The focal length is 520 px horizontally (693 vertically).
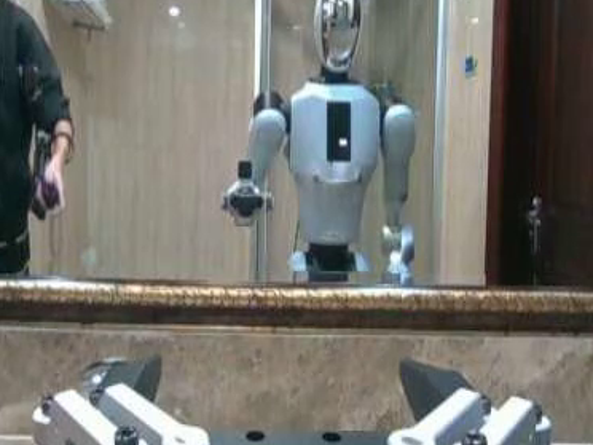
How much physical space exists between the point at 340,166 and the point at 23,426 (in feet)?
1.484

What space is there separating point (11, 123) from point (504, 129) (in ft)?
2.458

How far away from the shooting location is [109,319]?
33.8cm

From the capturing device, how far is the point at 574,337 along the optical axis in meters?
0.356

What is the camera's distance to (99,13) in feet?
3.816

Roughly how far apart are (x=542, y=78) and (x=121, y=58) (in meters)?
0.964

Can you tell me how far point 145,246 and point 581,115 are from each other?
3.134 ft

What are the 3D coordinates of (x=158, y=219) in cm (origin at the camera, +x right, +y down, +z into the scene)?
(-34.9, -0.6, 127.8)

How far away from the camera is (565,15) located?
2.496 feet

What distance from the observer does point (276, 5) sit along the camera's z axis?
1.276 metres

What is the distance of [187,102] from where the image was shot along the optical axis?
1296mm

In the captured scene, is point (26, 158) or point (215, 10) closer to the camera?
point (26, 158)

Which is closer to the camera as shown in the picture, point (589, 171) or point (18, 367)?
point (18, 367)

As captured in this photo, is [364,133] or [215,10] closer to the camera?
[364,133]

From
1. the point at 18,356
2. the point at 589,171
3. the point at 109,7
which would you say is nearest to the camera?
the point at 18,356

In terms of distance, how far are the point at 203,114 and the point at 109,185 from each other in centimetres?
27.5

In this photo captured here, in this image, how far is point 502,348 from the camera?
35.3 cm

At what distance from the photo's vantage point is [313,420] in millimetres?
344

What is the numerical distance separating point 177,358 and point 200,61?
1047mm

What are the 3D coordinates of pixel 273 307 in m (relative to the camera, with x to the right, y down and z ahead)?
(-0.016, 0.042, 0.342)

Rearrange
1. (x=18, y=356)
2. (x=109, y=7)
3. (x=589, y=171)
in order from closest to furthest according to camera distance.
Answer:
(x=18, y=356) < (x=589, y=171) < (x=109, y=7)

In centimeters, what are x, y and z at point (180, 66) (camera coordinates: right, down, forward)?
(-29.8, -30.2, 129.6)

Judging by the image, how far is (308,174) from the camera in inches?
27.13
